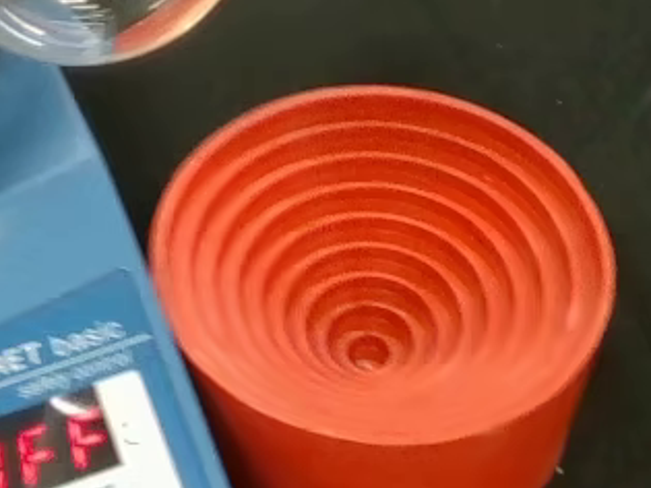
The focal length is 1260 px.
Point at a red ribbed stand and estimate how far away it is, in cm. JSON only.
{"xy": [383, 265], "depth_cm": 28.8}
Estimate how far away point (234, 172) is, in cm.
28.1
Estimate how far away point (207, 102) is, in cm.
35.5
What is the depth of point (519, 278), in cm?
26.8
